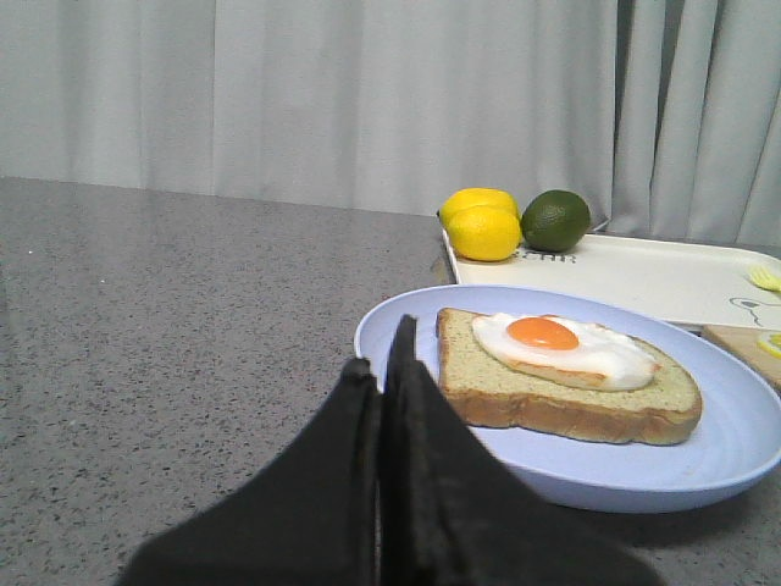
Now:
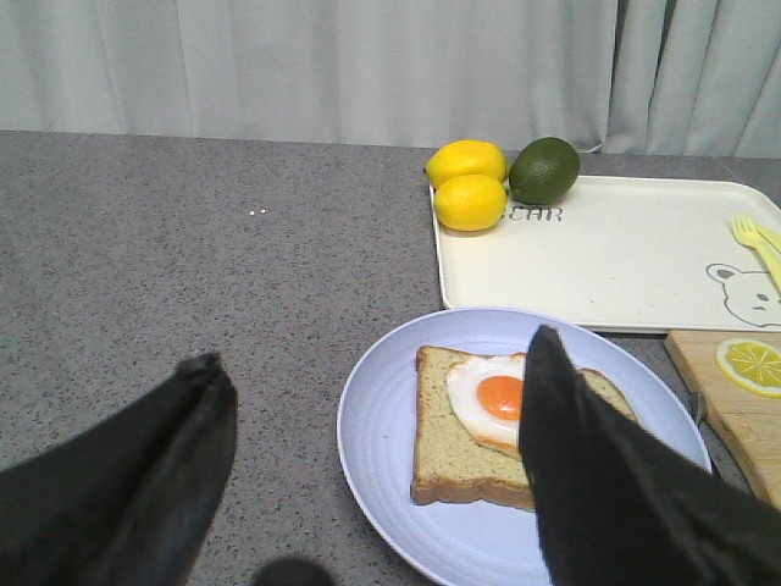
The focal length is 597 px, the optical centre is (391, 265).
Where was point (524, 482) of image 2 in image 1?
[568, 399]
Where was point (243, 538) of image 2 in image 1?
[239, 444]
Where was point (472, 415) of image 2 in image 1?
[503, 347]
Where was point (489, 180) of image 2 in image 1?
[503, 211]
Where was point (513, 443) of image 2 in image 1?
[552, 365]
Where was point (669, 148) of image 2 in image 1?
[673, 229]
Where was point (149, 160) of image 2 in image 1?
[166, 206]
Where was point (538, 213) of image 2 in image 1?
[552, 257]
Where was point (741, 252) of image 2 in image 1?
[762, 292]
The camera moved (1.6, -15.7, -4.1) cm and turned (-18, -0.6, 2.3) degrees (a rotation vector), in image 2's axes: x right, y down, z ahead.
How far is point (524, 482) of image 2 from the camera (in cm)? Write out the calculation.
In image 1: (568, 399)
Lens distortion: small
Corrected for the turn = (568, 399) rotated by (18, 0.6, -2.3) degrees = (573, 202)
Disparity in y = 202 - 482 = -280 px
Pixels from centre = 202 - 265 = -63 px
Depth = (focal length × move down - pixels from centre × move ahead) / disparity = (597 × (-15.7) - (-63) × (-4.1)) / (-280) = (-9372.9 - 258.3) / (-280) = -9631.2 / (-280) = 34.4 cm
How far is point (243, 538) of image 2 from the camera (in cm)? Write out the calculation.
In image 1: (239, 444)
Lens distortion: small
Corrected for the turn = (239, 444) rotated by (18, 0.6, -2.3) degrees = (255, 257)
Disparity in y = 257 - 538 = -281 px
Pixels from centre = 257 - 265 = -8 px
Depth = (focal length × move down - pixels from centre × move ahead) / disparity = (597 × (-15.7) - (-8) × (-4.1)) / (-281) = (-9372.9 - 32.8) / (-281) = -9405.7 / (-281) = 33.5 cm
